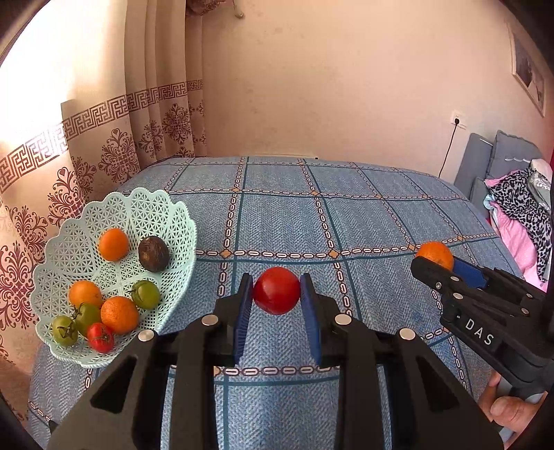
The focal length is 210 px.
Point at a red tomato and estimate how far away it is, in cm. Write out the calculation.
Location: (276, 290)
Opposite edges: (264, 311), (290, 271)
Size in pixels = √((290 − 264)² + (311 − 271)²) = 48 px
Actual size ≈ 2.8 cm
Distance = focal length × actual size ÷ size in pixels = 210 × 2.8 ÷ 48 = 12.2 cm
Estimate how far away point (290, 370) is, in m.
0.147
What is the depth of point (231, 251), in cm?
24.0
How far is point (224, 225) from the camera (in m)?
0.270
